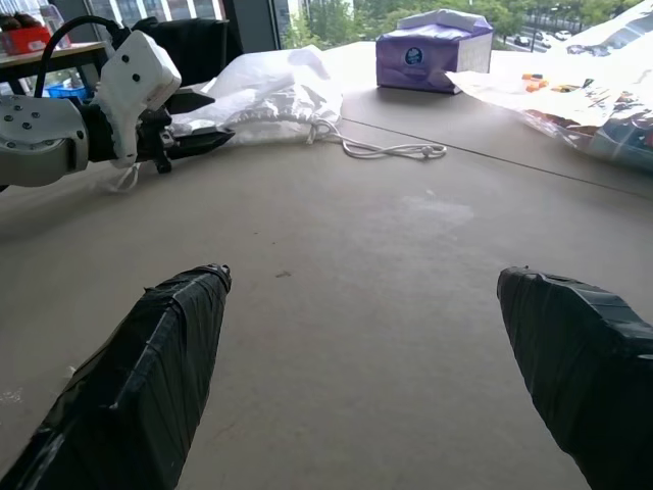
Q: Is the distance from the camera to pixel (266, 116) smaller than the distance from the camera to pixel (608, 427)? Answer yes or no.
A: No
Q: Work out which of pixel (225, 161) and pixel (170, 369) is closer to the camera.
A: Pixel (170, 369)
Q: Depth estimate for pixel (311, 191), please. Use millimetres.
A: 314 mm
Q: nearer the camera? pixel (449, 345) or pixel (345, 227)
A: Pixel (449, 345)
